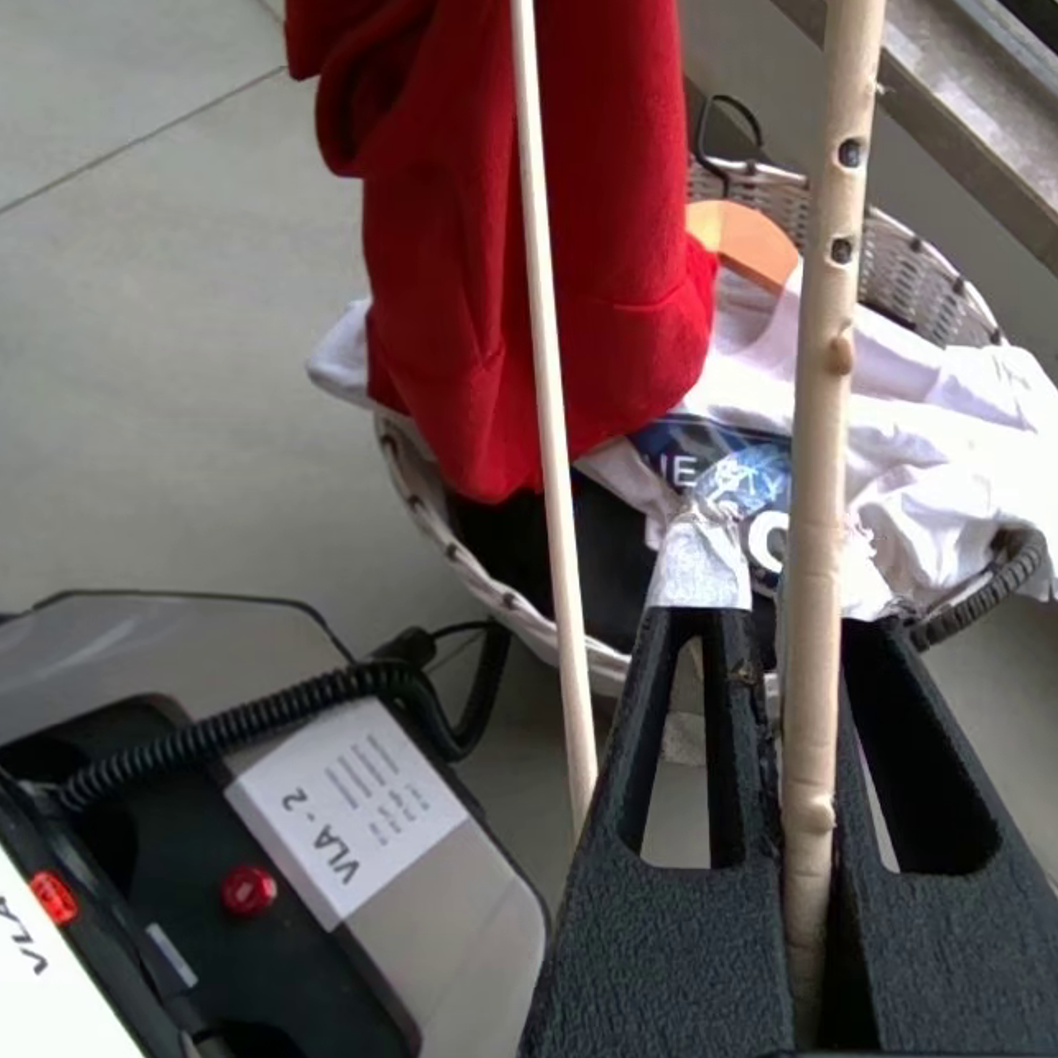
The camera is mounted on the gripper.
How broad is the white label located at 348,807, in cm?
9.8
Distance between the white label located at 348,807 and the laundry basket located at 910,288 please
I need it in cm.
47.2
